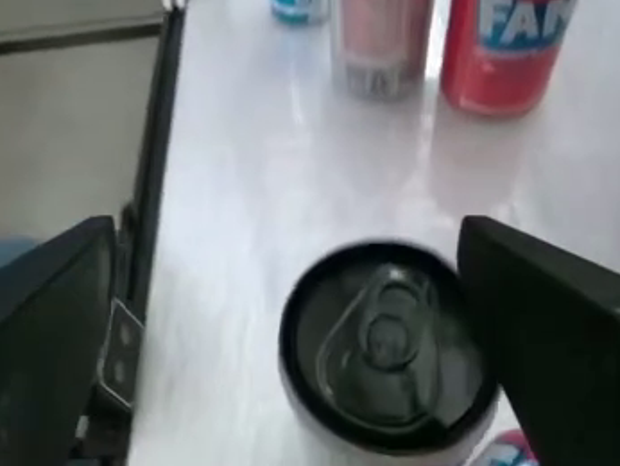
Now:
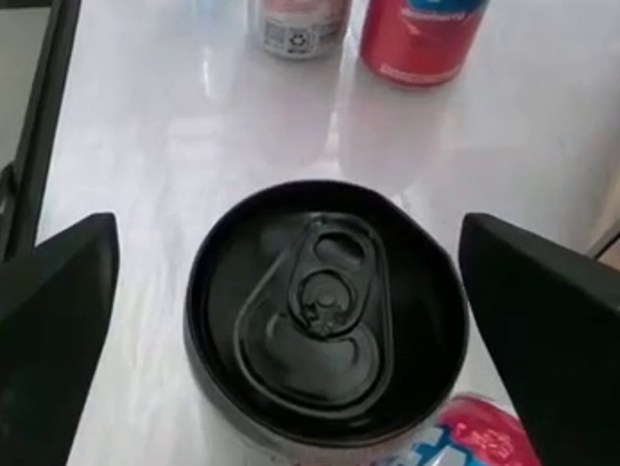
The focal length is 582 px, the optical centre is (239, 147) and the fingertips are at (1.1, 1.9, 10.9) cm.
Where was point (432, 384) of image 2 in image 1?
[476, 409]
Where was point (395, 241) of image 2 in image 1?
[445, 288]
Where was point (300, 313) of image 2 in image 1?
[368, 349]
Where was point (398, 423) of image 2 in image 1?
[449, 438]
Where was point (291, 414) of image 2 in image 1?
[362, 430]
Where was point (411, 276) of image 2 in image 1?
[456, 317]
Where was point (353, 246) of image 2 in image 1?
[411, 294]
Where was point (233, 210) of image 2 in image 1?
[317, 263]
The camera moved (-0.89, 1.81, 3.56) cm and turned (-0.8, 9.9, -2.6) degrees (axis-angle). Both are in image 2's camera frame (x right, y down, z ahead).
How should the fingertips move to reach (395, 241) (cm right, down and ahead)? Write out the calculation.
Match in image 1: (445, 288)
Lens distortion: small
Corrected for the turn = (445, 288) rotated by (0.8, -9.9, 2.6) degrees = (331, 280)
Shift in x = 331 - 395 = -64 px
Pixels from centre = 331 - 239 = 92 px
Depth = (focal length * move right - pixels from centre * move ahead) / shift = (582 * (-0.89) - 92 * 3.56) / (-64) = (-517.98 - 327.52) / (-64) = -845.5 / (-64) = 13.2 cm
Right of the camera = (x - centre x) * depth / focal length = (395 - 239) * 13.2 / 582 = 3.5 cm
Down from the camera = (y - centre y) * depth / focal length = (241 - 147) * 13.2 / 582 = 2.1 cm
Offset = (right, down, depth) - fingertips = (3.5, 2.1, 13.2) - (1.1, 1.9, 10.9) = (2.4, 0.2, 2.3) cm
Between the fingers? no
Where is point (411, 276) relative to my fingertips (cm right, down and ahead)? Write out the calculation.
Match in image 1: (456, 317)
Lens distortion: small
Corrected for the turn = (456, 317) rotated by (0.8, -9.9, 2.6) degrees = (340, 308)
Shift in x = 340 - 411 = -71 px
Pixels from centre = 340 - 239 = 101 px
Depth = (focal length * move right - pixels from centre * move ahead) / shift = (582 * (-0.89) - 101 * 3.56) / (-71) = (-517.98 - 359.56) / (-71) = -877.54 / (-71) = 12.4 cm
Right of the camera = (x - centre x) * depth / focal length = (411 - 239) * 12.4 / 582 = 3.7 cm
Down from the camera = (y - centre y) * depth / focal length = (276 - 147) * 12.4 / 582 = 2.7 cm
Offset = (right, down, depth) - fingertips = (3.7, 2.7, 12.4) - (1.1, 1.9, 10.9) = (2.6, 0.8, 1.5) cm
Between the fingers? maybe
